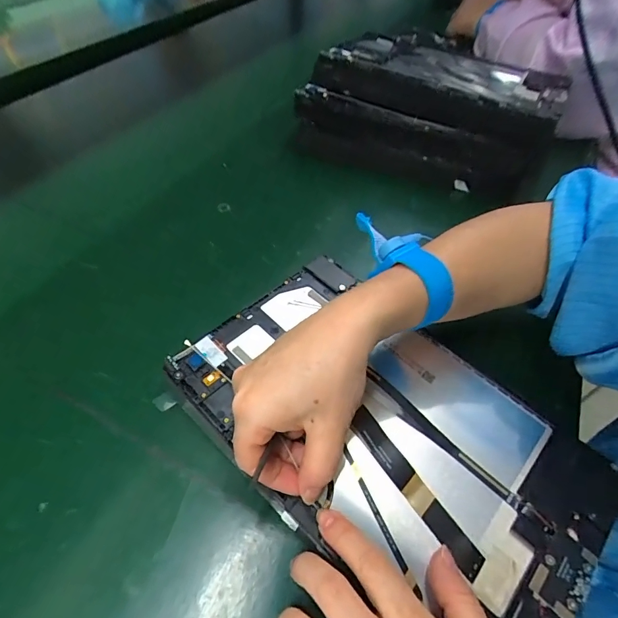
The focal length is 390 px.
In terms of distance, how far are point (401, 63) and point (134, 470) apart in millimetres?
446

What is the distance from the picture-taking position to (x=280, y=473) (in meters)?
0.197

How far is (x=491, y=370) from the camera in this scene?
27.6 cm

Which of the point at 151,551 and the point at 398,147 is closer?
the point at 151,551

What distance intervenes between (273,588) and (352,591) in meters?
0.049

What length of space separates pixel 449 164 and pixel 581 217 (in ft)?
0.648

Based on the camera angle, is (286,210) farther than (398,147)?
Yes

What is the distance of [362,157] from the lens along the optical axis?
1.369 feet

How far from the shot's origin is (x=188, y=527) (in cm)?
20.6

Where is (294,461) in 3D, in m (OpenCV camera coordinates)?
(-0.008, 0.080, 0.205)

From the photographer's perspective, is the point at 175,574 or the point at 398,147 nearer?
the point at 175,574

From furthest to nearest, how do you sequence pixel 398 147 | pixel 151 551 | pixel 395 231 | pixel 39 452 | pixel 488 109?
1. pixel 395 231
2. pixel 398 147
3. pixel 488 109
4. pixel 39 452
5. pixel 151 551

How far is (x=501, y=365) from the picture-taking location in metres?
0.275

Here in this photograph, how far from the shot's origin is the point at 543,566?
19.1 centimetres

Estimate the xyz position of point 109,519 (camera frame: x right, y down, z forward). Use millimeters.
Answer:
(-106, 111, 207)

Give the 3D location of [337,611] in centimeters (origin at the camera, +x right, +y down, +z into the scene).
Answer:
(1.2, 12.3, 15.9)

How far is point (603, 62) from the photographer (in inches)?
15.69

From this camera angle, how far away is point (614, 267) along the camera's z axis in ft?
0.620

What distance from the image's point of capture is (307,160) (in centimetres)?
44.6

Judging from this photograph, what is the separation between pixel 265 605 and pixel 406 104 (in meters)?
0.408

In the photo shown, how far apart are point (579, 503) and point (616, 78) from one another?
41.4 centimetres

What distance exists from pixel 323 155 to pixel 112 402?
12.87 inches

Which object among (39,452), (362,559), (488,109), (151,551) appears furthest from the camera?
(488,109)
